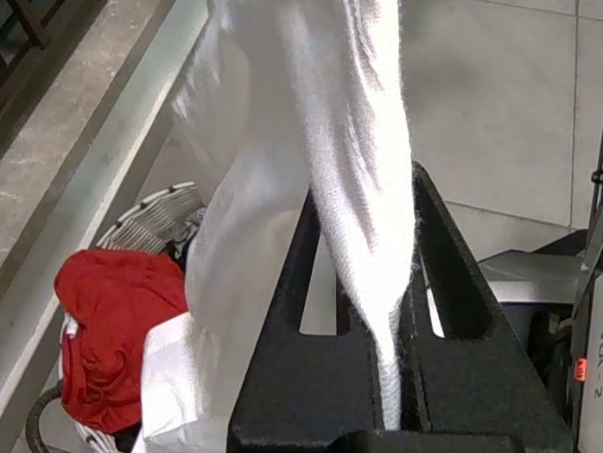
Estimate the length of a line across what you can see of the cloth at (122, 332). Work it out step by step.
Actual span: about 20.1 cm
Endpoints: (117, 250), (128, 427)
Apparent span = sqrt((128 - 117)^2 + (427 - 250)^2) = 177 px
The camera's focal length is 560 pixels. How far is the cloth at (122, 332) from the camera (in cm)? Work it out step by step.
Distance = focal length * actual span / apparent span = 560 * 20.1 / 177 = 63.6 cm
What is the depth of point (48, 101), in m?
0.886
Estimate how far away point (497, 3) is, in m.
1.411
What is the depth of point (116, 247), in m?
0.719
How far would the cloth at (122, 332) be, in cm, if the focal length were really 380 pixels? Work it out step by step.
Distance = focal length * actual span / apparent span = 380 * 20.1 / 177 = 43.2 cm
